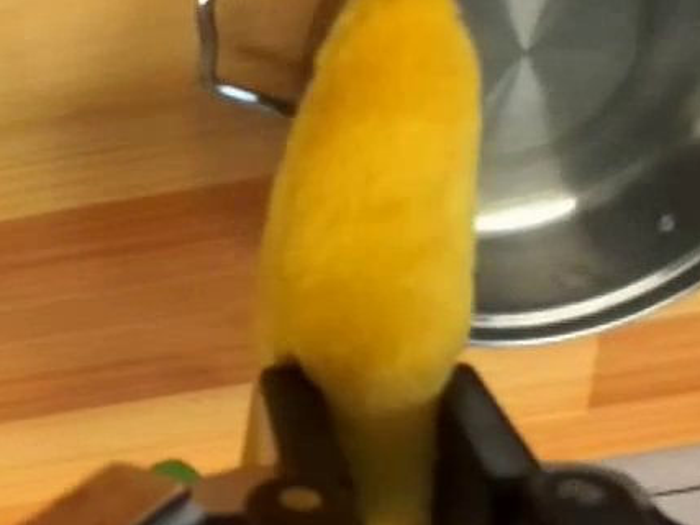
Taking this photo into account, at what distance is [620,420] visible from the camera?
0.313m

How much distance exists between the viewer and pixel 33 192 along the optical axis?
0.238 meters

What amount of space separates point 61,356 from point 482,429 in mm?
143

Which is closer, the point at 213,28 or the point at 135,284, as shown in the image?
the point at 213,28

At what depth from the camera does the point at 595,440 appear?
0.316 metres

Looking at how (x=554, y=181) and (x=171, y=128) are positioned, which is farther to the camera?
(x=554, y=181)

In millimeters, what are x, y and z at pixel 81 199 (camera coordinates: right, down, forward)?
(-55, -13, 242)

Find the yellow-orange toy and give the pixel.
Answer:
(374,182)

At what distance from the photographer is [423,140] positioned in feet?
0.527

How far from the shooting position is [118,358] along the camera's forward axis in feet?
0.890

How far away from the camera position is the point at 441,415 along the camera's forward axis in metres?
0.161

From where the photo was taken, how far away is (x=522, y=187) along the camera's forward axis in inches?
10.07

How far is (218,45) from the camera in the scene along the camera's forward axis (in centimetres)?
22.6

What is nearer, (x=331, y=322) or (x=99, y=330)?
(x=331, y=322)

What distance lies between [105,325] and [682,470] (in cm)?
15.2

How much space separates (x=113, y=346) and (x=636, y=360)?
0.125 m

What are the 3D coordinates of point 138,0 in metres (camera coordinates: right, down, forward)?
(-0.038, -0.047, 0.217)

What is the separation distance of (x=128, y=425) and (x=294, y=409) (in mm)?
143
